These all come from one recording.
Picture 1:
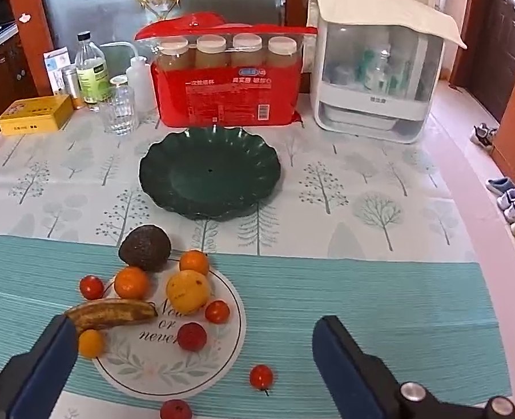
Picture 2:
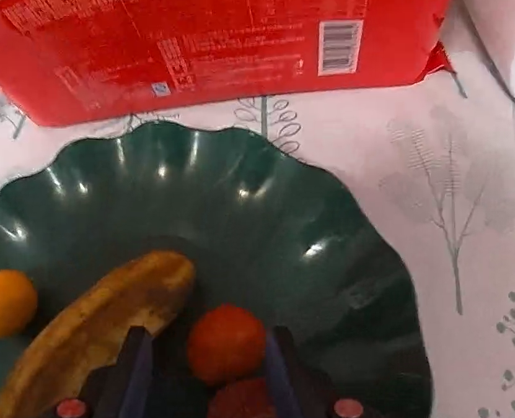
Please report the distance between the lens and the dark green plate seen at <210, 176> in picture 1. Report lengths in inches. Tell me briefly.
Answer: 23.5 in, roughly.
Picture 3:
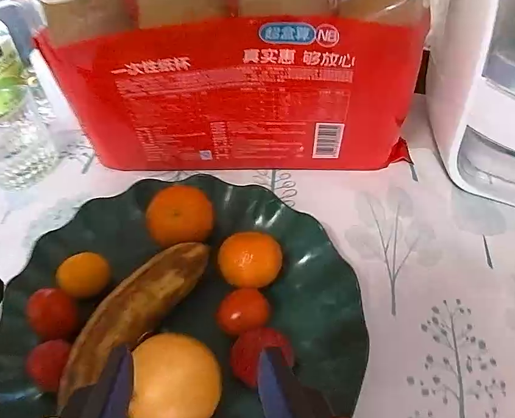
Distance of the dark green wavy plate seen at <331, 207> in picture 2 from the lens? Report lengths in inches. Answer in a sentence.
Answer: That's 6.0 in.
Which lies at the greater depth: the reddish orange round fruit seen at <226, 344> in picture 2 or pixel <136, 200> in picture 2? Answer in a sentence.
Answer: That would be pixel <136, 200> in picture 2.
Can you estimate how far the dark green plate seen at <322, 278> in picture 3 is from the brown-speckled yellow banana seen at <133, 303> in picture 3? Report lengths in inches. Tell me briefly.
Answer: About 4.6 in apart.
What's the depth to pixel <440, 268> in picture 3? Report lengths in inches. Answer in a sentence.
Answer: I'd estimate 10.1 in.
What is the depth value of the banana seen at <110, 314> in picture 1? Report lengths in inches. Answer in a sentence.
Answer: The depth is 14.9 in.
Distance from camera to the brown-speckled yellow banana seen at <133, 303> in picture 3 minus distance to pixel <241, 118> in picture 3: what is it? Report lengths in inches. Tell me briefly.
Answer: Looks like -3.3 in.
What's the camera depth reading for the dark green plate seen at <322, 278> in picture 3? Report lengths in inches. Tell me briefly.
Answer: Around 9.1 in.
